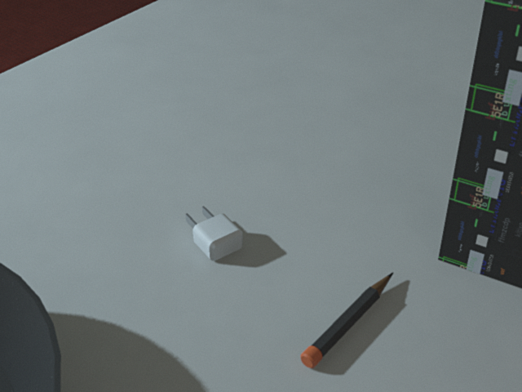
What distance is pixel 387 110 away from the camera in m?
0.602

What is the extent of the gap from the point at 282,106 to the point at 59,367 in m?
0.323

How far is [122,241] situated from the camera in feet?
1.586

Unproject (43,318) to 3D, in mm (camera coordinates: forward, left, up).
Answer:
(372, 108, -61)

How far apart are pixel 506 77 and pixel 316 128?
223 mm

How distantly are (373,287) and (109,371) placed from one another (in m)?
0.156

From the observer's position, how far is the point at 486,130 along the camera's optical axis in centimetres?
39.7

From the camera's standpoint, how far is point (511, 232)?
42.5 cm

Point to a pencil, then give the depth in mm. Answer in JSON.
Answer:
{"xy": [343, 323], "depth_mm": 413}

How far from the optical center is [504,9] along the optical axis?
0.356m

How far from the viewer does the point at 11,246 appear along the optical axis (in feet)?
1.579

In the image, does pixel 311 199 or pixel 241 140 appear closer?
pixel 311 199

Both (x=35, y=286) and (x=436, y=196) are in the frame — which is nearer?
(x=35, y=286)

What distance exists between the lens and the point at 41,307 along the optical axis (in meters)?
0.378

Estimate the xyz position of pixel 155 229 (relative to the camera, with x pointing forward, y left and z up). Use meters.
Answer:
(0.492, 0.070, -0.022)

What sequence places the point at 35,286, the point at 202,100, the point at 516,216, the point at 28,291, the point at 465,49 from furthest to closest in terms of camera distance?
the point at 465,49, the point at 202,100, the point at 35,286, the point at 516,216, the point at 28,291

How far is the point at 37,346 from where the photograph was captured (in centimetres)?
37.3

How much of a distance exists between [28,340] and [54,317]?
0.169 feet
